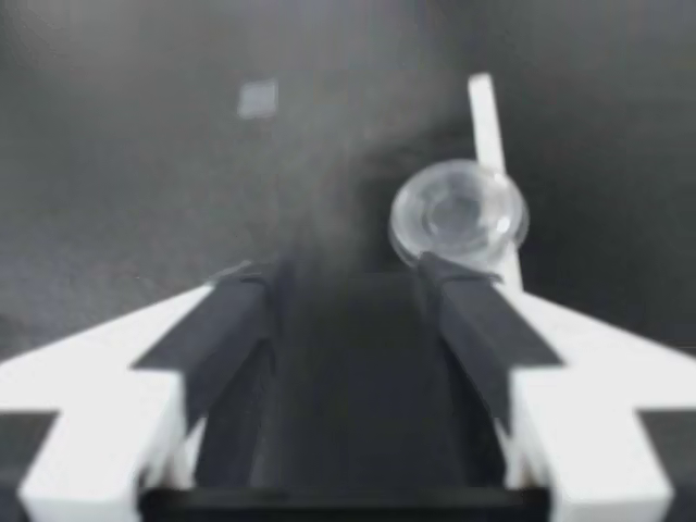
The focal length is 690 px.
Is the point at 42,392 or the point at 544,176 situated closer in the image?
the point at 42,392

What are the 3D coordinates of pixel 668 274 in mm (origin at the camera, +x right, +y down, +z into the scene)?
(115, 1, 246)

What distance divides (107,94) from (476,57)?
0.20m

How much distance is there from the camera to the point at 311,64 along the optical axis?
0.35 metres

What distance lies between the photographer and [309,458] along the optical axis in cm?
23.3

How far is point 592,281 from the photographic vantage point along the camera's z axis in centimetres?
25.1

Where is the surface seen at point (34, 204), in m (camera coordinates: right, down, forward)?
(-0.151, -0.032, 0.336)

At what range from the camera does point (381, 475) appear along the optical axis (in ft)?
0.70

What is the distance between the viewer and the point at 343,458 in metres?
0.23

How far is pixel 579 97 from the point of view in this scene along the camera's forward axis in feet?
0.99

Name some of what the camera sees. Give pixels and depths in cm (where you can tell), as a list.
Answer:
- cup (459, 215)
- strip (487, 120): 30.4 cm

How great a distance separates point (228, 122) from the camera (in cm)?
33.9

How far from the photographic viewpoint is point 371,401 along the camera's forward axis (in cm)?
24.1

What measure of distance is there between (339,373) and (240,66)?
187 millimetres

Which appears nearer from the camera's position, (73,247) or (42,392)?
(42,392)

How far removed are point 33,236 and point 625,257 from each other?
0.847 ft

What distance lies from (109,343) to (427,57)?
11.26 inches
